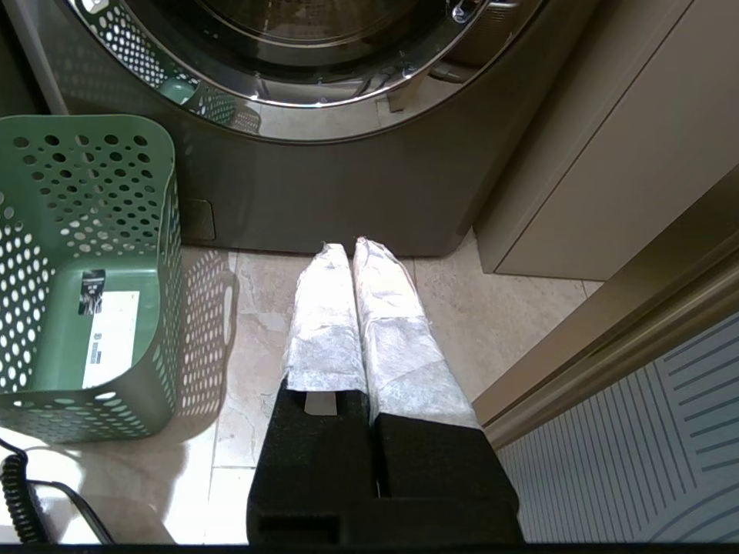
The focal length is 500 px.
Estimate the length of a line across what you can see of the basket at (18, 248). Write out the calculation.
True size ~ 39.8 cm
Endpoints: (11, 118), (28, 433)
Apparent size = sqrt((28 - 11)**2 + (433 - 118)**2) = 315 px
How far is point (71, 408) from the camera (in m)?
0.541
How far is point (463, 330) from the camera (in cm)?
88.0
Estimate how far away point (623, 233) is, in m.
0.823
